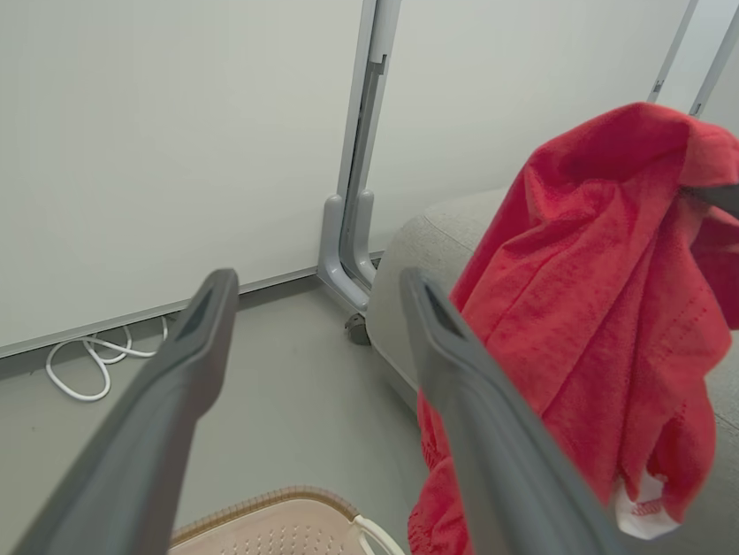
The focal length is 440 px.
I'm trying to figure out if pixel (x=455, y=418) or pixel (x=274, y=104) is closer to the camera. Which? pixel (x=455, y=418)
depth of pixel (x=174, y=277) 720 mm
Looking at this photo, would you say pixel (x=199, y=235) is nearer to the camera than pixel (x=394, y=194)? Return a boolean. true
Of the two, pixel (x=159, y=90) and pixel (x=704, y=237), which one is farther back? pixel (x=159, y=90)
